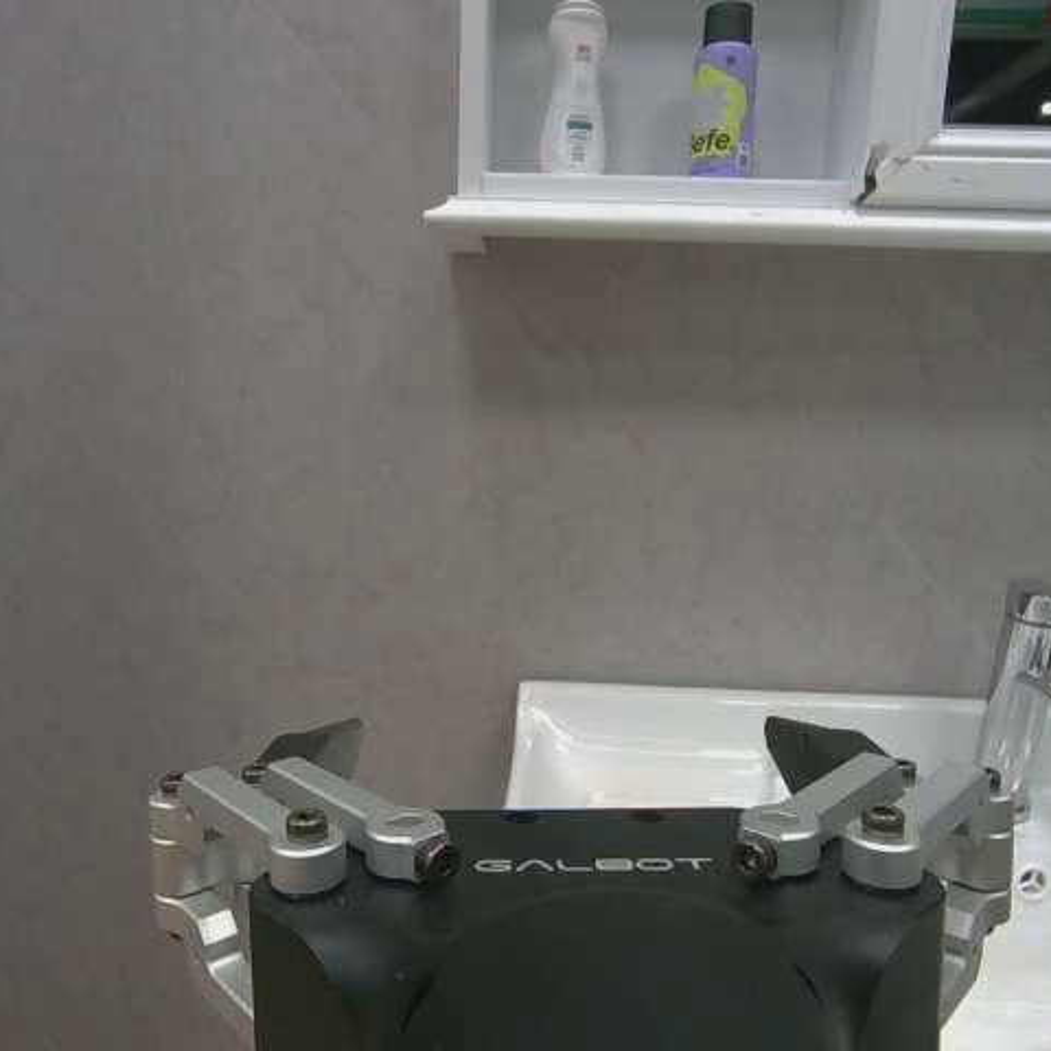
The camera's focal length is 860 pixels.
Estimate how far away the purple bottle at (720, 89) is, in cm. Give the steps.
True size ~ 4.0 cm
Opposite edges: (696, 88), (753, 91)
Apparent size = sqrt((753 - 696)**2 + (91 - 88)**2) = 57 px
Distance from the camera = focal length * true size / apparent size = 860 * 4.0 / 57 = 60.4 cm
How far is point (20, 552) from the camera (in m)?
0.78
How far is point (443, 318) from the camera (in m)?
0.72
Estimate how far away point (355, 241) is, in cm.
71.5
